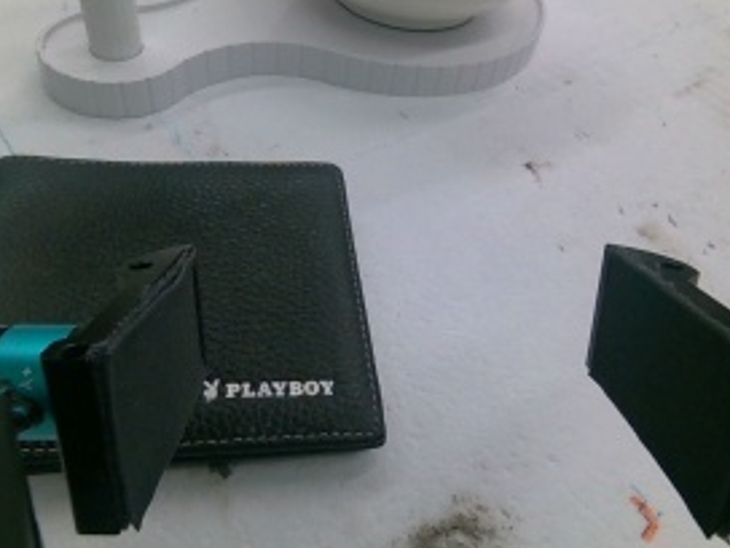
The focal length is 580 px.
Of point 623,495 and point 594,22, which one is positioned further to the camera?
point 594,22

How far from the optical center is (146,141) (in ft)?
0.710

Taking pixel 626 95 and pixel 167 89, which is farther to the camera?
pixel 626 95

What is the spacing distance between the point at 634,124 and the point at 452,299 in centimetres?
14.9

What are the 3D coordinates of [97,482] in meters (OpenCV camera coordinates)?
(-0.032, 0.025, 0.069)

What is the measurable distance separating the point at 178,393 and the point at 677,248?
20.2cm

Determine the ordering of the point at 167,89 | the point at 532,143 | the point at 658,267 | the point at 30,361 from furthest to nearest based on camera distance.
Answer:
the point at 532,143 → the point at 167,89 → the point at 658,267 → the point at 30,361

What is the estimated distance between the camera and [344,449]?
143mm

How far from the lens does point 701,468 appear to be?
7.9 centimetres

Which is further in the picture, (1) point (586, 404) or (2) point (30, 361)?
(1) point (586, 404)

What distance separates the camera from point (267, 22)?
0.256 meters

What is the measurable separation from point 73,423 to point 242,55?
0.688 feet

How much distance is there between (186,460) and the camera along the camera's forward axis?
0.140 metres

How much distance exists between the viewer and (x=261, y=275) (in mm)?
164

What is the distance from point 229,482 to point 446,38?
0.709 ft

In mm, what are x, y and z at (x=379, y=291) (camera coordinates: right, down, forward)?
(5, 6, 188)

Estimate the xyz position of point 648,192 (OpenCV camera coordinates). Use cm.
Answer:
(11.6, -3.4, 24.3)

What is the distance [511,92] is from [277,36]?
0.110 m

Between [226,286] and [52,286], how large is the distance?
0.045 meters

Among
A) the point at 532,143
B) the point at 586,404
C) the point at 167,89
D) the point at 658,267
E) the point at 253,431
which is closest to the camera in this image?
the point at 658,267

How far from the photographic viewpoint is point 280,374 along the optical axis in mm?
146

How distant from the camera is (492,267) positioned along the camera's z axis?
0.202 m

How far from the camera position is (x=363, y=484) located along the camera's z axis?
0.485 feet
